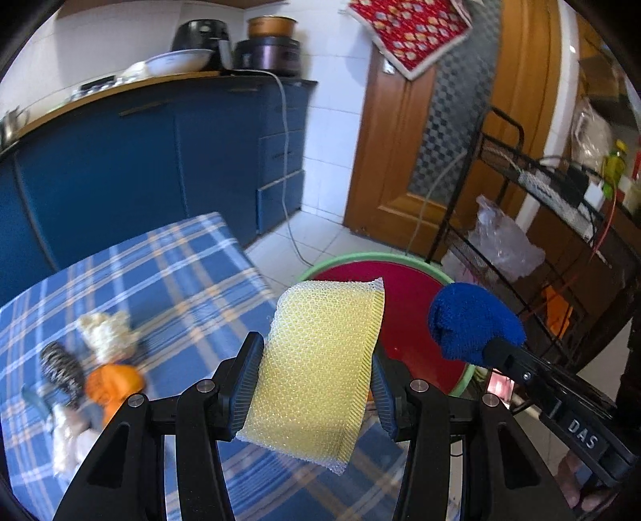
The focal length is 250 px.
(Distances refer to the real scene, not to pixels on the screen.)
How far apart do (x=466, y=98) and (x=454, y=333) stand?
3.616 feet

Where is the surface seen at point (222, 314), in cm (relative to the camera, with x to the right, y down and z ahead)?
(-9.0, 4.0, 22.9)

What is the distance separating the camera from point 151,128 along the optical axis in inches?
18.26

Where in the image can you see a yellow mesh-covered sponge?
(320, 360)

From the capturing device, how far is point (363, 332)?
104mm

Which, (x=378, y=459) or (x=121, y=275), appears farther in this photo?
(x=121, y=275)

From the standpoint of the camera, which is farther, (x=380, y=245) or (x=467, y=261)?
(x=380, y=245)

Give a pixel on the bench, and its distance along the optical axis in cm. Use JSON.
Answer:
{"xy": [180, 280], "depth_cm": 25.5}

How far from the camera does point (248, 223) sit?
1103 mm

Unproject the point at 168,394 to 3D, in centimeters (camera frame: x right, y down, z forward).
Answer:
(-12.2, 10.0, 16.2)

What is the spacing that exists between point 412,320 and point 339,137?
106.0 centimetres

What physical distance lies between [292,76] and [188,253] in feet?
3.424

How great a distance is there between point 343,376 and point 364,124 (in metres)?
1.159

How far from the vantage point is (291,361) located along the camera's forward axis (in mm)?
102

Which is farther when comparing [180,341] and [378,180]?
[378,180]

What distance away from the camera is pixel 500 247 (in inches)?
15.00

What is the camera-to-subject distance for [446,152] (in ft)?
2.906

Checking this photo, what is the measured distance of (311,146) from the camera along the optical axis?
120.5cm

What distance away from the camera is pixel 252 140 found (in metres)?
0.855
